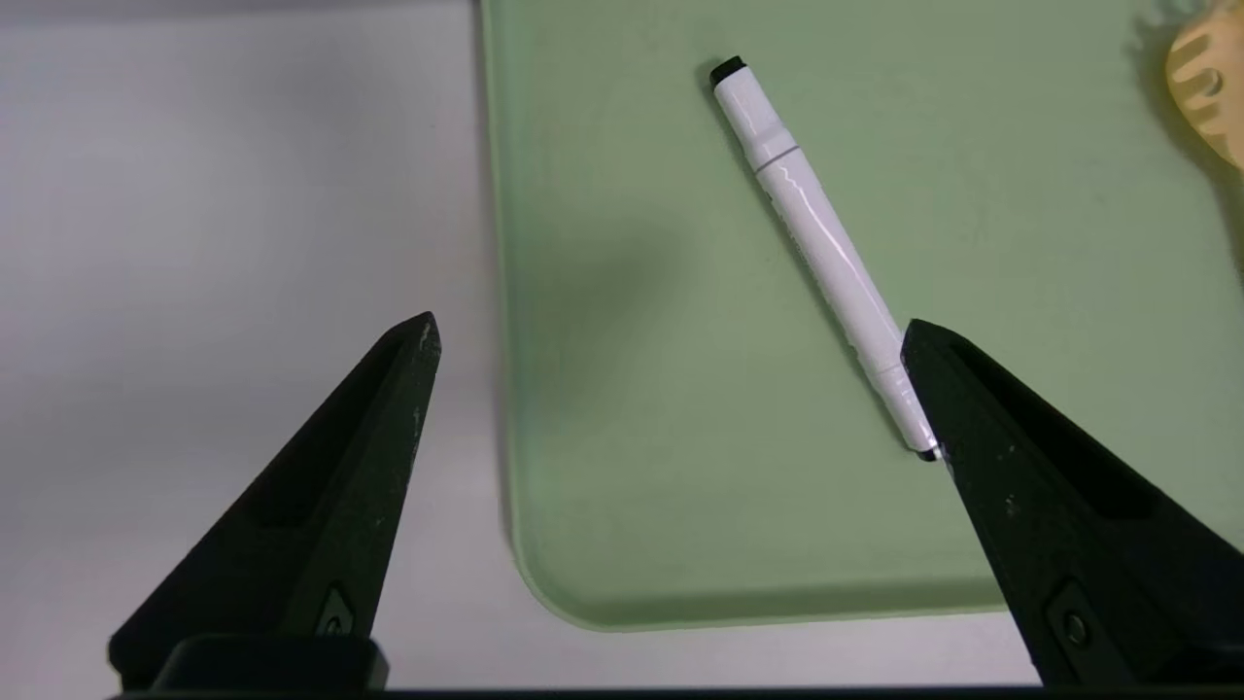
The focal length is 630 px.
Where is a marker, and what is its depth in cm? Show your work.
Pixel: (816, 242)
Edge pixels: (810, 272), (854, 248)
Apparent size = √((854 − 810)² + (272 − 248)²) = 50 px
Actual size ≈ 1.7 cm
Depth = focal length × actual size ÷ apparent size = 630 × 1.7 ÷ 50 = 21.4 cm
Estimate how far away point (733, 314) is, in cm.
22.5
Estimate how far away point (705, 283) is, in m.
0.224
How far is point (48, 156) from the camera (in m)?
0.225
